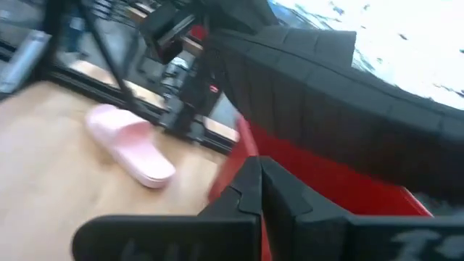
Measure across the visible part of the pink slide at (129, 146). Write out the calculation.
True size ≈ 10.8 cm
Endpoints: (116, 160), (150, 124)
Size in pixels = √((150 - 116)² + (160 - 124)²) = 50 px
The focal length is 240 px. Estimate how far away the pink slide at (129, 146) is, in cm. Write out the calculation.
Distance = focal length · true size / size in pixels = 240 · 10.8 / 50 = 51.8 cm
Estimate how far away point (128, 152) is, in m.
0.482
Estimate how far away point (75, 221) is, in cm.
34.8
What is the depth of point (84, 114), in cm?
53.8
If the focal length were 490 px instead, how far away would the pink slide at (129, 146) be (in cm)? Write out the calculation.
Distance = focal length · true size / size in pixels = 490 · 10.8 / 50 = 105.8 cm
